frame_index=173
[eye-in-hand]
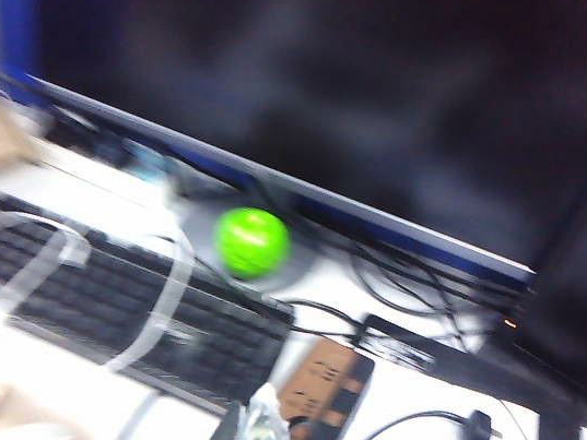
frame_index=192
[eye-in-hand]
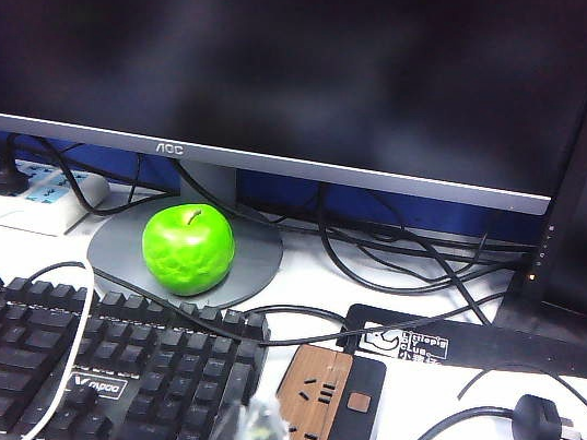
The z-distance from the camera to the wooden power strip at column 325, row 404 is 341 millimetres.
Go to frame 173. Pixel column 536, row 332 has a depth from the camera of 542 millimetres.
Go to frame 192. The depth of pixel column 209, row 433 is 314 millimetres.
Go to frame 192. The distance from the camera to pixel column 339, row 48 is 357 millimetres.
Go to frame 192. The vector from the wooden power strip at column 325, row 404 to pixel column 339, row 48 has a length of 250 millimetres.
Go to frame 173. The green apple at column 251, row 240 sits 548 millimetres from the camera.
